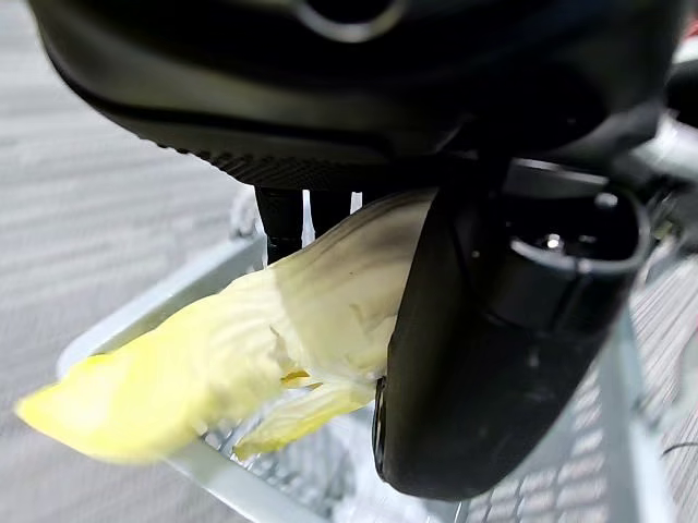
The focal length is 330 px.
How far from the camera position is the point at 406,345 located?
6.4cm

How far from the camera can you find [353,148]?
5.8 centimetres

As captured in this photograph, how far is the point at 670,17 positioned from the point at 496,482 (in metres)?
0.08

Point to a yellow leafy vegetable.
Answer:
(241, 349)

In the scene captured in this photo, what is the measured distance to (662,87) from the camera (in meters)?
0.05

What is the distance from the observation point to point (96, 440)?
117 mm

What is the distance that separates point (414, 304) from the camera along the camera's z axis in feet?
0.20

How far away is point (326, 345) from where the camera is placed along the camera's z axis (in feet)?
0.32

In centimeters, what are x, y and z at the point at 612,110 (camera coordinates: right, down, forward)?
(3.6, -2.4, 4.8)

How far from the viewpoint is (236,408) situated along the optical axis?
0.12 metres

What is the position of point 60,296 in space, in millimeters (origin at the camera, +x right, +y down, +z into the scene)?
(-591, 44, 642)

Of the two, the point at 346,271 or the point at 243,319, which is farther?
the point at 243,319

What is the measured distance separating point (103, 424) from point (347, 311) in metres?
0.10

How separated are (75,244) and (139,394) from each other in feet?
2.67

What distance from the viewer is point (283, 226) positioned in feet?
0.42

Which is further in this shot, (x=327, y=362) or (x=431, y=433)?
(x=327, y=362)

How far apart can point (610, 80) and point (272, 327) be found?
10.1cm

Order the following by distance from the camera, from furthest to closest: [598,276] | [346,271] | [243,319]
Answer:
1. [243,319]
2. [346,271]
3. [598,276]
